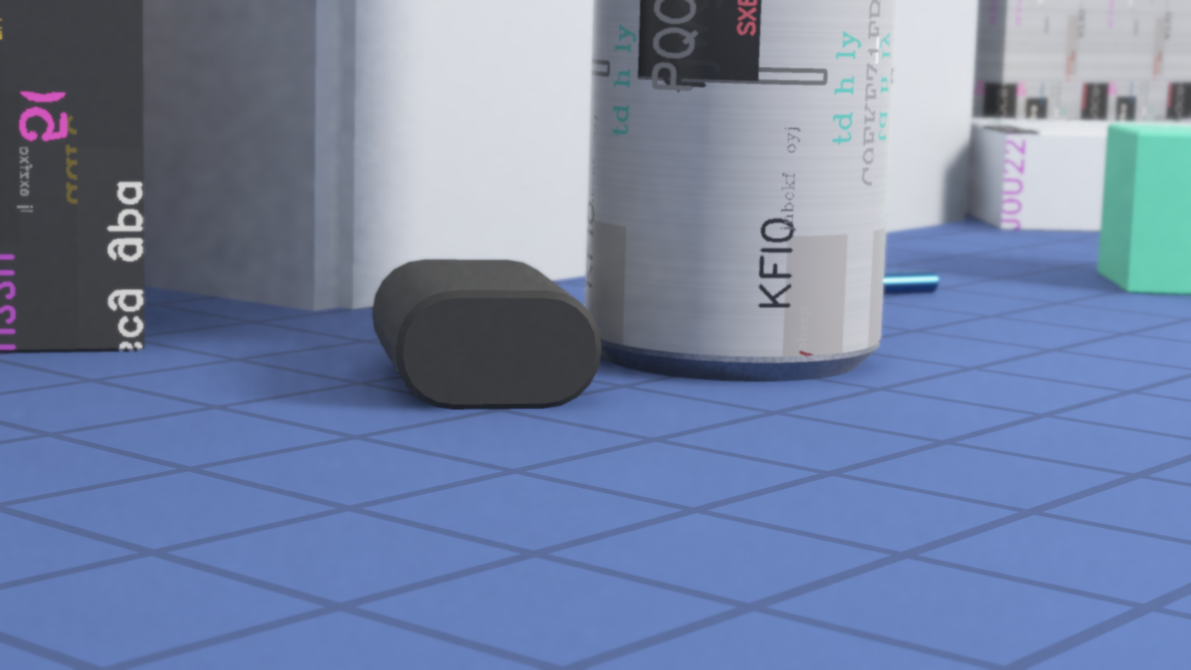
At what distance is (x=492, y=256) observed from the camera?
467 millimetres

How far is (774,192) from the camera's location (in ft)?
1.157

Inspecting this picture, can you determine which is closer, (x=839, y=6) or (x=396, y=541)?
(x=396, y=541)

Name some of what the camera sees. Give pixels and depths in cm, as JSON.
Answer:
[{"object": "charger", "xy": [485, 334], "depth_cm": 32.7}]

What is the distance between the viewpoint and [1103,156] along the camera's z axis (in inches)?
24.48

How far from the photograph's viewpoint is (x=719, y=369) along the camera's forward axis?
359 mm

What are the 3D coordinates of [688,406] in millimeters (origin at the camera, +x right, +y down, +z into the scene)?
(15, 11, 337)

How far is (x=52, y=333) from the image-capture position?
36.9 cm

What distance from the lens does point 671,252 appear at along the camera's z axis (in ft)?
1.170

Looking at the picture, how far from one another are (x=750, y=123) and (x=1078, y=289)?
170 millimetres

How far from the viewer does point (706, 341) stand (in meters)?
0.357

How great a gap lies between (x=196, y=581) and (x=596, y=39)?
0.164 m

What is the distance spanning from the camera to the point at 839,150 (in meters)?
0.356

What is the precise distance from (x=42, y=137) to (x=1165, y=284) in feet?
0.848

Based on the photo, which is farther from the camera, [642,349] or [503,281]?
[642,349]

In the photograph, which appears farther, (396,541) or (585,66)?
(585,66)

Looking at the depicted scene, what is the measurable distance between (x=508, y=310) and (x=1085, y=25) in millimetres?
453

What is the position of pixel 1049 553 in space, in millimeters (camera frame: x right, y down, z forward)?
(54, 26, 252)
